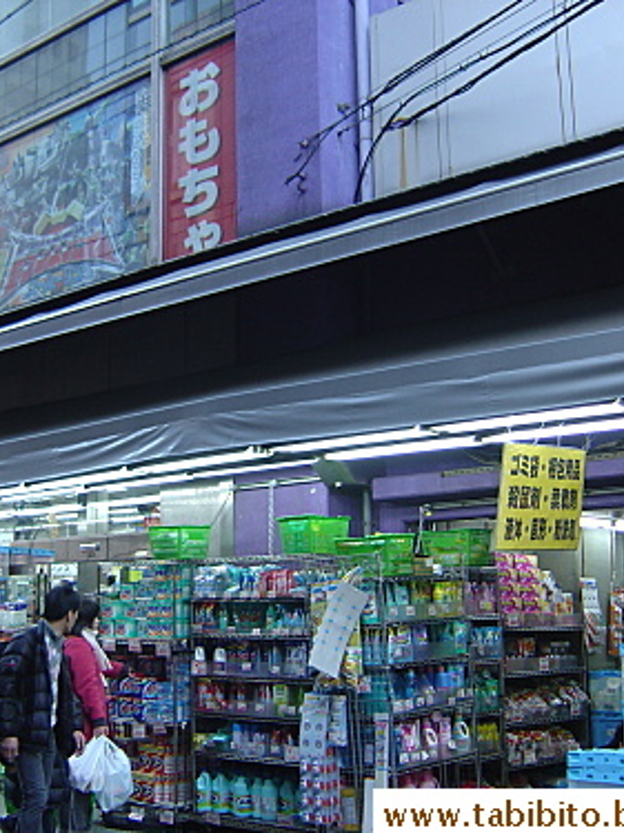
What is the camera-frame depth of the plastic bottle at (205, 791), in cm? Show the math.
Opposite edges: (203, 770), (203, 812)
Actual size across the view ≈ 33.2 cm
Size in the image = 812 − 770 = 42 px
Focal length ≈ 1060 px
Distance from the camera = focal length × actual size / size in the image = 1060 × 33.2 / 42 = 837.9 cm
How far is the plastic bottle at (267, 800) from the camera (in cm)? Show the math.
Opposite edges: (269, 779), (268, 821)
Actual size across the view ≈ 32.4 cm
Size in the image = √((269 − 268)² + (821 − 779)²) = 42 px
Distance from the camera = focal length × actual size / size in the image = 1060 × 32.4 / 42 = 817.7 cm
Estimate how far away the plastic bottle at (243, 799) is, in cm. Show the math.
Opposite edges: (242, 776), (242, 817)
Actual size across the view ≈ 32.4 cm
Size in the image = 817 − 776 = 41 px
Distance from the camera = focal length × actual size / size in the image = 1060 × 32.4 / 41 = 837.7 cm
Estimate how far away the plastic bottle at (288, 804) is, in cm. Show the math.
Opposite edges: (288, 781), (288, 823)
Actual size across the view ≈ 32.1 cm
Size in the image = 823 − 781 = 42 px
Distance from the camera = focal length × actual size / size in the image = 1060 × 32.1 / 42 = 810.1 cm
